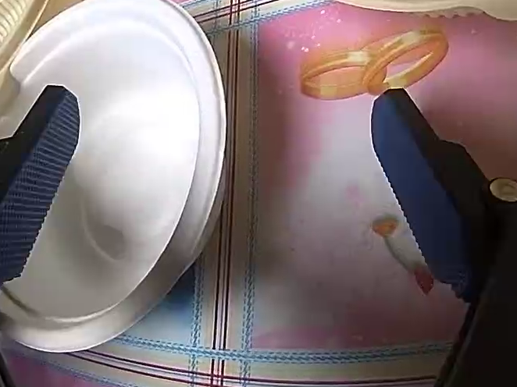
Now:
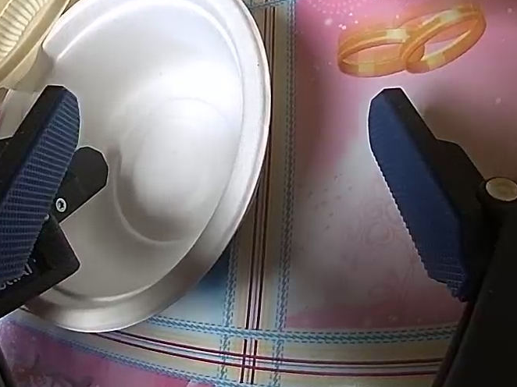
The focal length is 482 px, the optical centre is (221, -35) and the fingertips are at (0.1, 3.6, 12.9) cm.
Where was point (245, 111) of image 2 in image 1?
[202, 135]
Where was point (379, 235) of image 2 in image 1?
[344, 256]
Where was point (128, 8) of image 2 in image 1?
[90, 32]
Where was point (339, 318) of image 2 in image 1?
[306, 338]
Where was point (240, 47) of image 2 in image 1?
[198, 73]
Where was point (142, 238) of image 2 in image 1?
[109, 259]
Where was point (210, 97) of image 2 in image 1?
[170, 121]
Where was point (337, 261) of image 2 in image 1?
[303, 282]
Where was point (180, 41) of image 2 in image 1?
[141, 66]
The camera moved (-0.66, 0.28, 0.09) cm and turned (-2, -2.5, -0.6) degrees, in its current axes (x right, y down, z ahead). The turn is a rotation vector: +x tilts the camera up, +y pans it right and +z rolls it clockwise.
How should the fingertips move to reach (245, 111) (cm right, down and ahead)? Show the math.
Same point in image 1: (202, 135)
Lens distortion: small
Corrected for the turn = (202, 135) rotated by (2, 2.5, 0.6) degrees = (221, 116)
Parallax in x = 221 - 245 = -24 px
Pixels from centre = 221 - 221 = 0 px
Depth = (focal length * move right - pixels from centre * move ahead) / parallax = (482 * (-0.66) - 0 * 0.09) / (-24) = (-318.12 - 0) / (-24) = -318.12 / (-24) = 13.3 cm
Right of the camera = (x - centre x) * depth / focal length = (245 - 221) * 13.3 / 482 = 0.7 cm
Down from the camera = (y - centre y) * depth / focal length = (111 - (-35)) * 13.3 / 482 = 4.0 cm
Offset = (right, down, depth) - fingertips = (0.7, 4.0, 13.3) - (0.1, 3.6, 12.9) = (0.6, 0.4, 0.4) cm
Between the fingers? yes
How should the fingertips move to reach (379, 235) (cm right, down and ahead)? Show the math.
Same point in image 1: (344, 256)
Lens distortion: too large to triangulate
Depth ≈ 12.3 cm
Right of the camera ≈ 4.8 cm
Down from the camera ≈ 8.1 cm
Offset = (right, down, depth) - fingertips = (4.8, 8.1, 12.3) - (0.1, 3.6, 12.9) = (4.7, 4.5, -0.6) cm
Between the fingers? no
